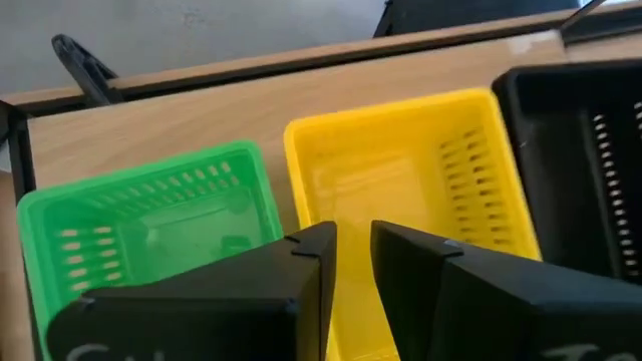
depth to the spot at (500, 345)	4 cm
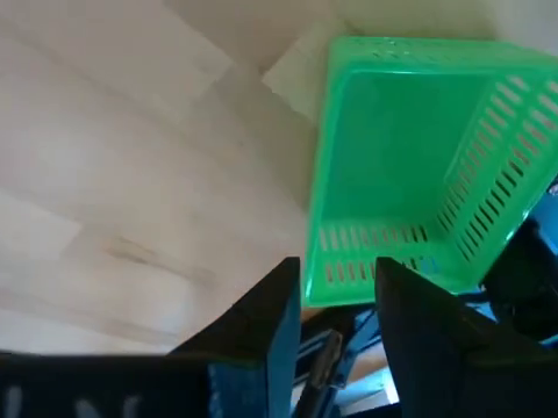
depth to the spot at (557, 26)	17 cm
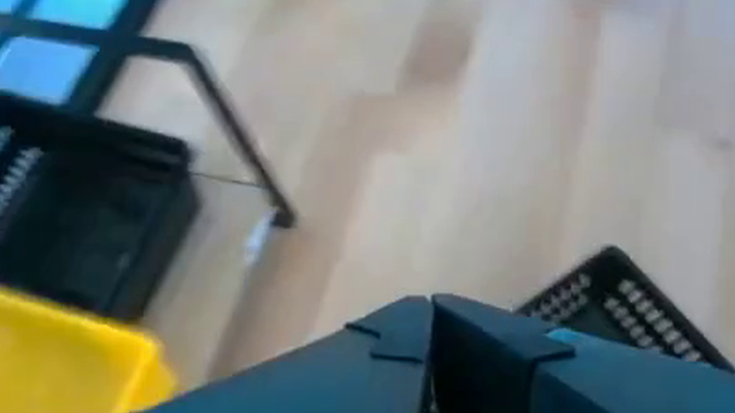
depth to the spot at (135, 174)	38 cm
